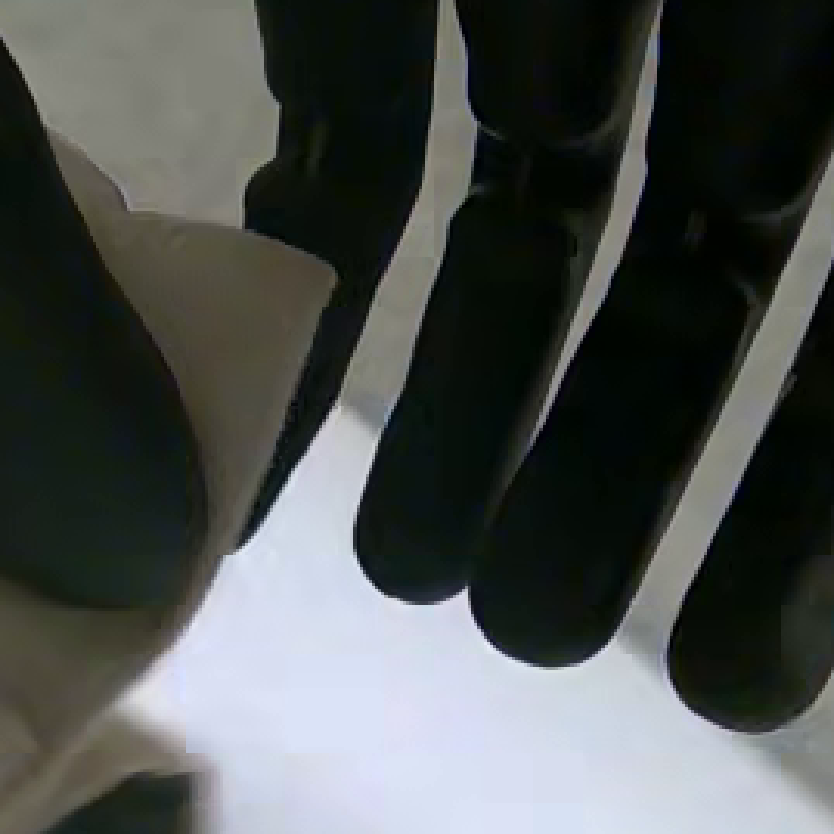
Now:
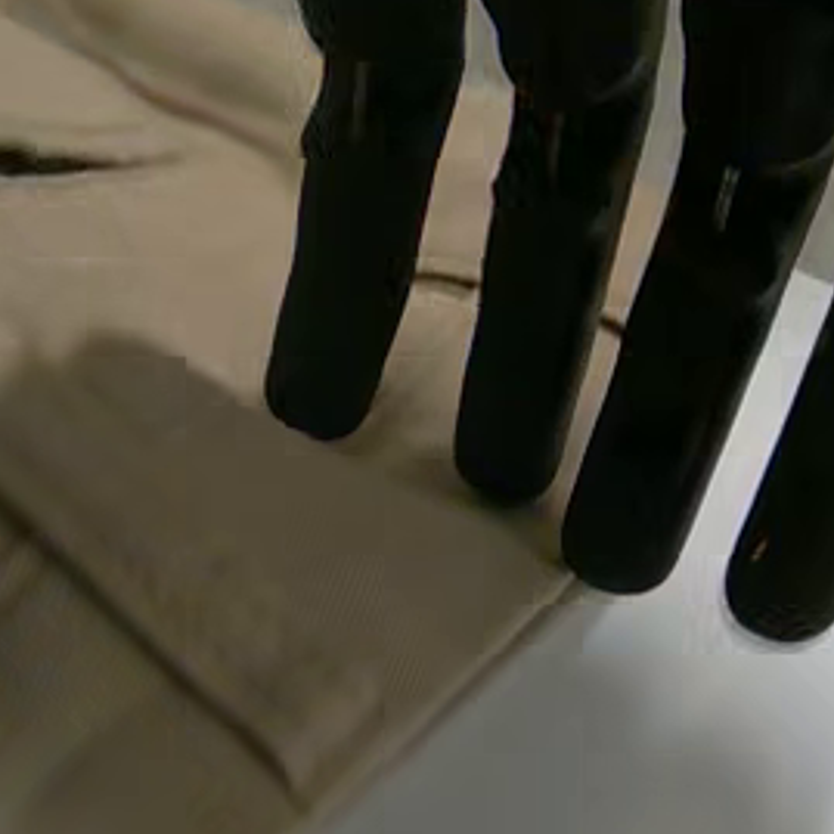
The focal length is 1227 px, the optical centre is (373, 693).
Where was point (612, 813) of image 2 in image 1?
out of view
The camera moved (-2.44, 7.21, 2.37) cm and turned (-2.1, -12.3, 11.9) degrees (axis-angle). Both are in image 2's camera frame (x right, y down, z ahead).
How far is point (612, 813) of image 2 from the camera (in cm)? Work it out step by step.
In image 1: out of view, so can't triangulate
Estimated depth ≈ 15.6 cm
